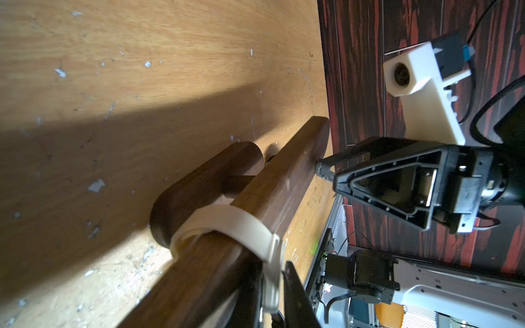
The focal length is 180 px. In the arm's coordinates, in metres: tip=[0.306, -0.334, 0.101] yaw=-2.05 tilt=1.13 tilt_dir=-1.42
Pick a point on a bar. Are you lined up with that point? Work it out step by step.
Bar: pixel (283, 176)
Going straight down, the gripper lands at: (168, 243)
Offset right in the picture ≈ 0.022 m
Offset up in the picture ≈ 0.046 m
Picture right, in the arm's axes = (cos(yaw), sin(yaw)) = (cos(-2.05), sin(-2.05)) = (-0.461, -0.887)
Picture up, in the arm's axes = (-sin(yaw), cos(yaw)) = (0.887, -0.461)
Move = offset right · picture right + offset up · picture up = 0.022 · (-0.461, -0.887) + 0.046 · (0.887, -0.461) = (0.031, -0.041) m
Goal = tip + move = (0.306, -0.334) + (0.031, -0.041) = (0.337, -0.375) m
Length of the move = √(0.031² + (-0.041)²) = 0.051 m
Lined up (within 0.02 m)? 0.051 ≥ 0.02, so no
